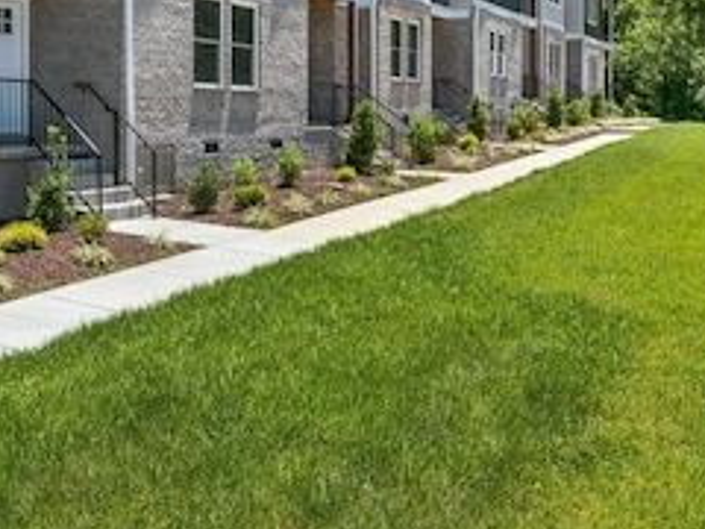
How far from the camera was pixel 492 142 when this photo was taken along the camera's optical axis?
25.5m

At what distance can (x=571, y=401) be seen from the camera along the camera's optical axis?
5660 mm

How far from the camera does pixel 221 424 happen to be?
492cm

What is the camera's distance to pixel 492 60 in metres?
29.0

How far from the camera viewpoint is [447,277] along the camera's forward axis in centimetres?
859

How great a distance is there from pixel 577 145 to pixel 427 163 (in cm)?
778

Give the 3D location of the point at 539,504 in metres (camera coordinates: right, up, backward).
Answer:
(0.83, -1.08, -4.36)

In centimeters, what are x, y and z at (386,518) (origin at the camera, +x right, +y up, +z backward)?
(12, -110, -407)

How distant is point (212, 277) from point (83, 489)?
15.0 feet

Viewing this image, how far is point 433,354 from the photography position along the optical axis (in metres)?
6.36

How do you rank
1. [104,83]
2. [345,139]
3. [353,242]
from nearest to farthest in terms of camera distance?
[353,242] < [104,83] < [345,139]

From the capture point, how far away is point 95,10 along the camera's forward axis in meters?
12.5

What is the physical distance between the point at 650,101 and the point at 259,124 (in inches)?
1381

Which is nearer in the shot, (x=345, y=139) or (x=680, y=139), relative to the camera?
(x=345, y=139)

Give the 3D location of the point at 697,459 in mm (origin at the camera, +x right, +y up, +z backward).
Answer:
(1781, -982, -5022)

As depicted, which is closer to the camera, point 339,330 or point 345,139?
point 339,330

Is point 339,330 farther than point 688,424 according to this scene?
Yes

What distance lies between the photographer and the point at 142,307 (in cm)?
732

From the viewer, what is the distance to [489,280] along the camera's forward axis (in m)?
8.52

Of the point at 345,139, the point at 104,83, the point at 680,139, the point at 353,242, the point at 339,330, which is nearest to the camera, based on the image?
the point at 339,330

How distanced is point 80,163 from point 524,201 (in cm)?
682

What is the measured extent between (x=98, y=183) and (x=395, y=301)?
20.2ft

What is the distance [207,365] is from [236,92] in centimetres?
1053
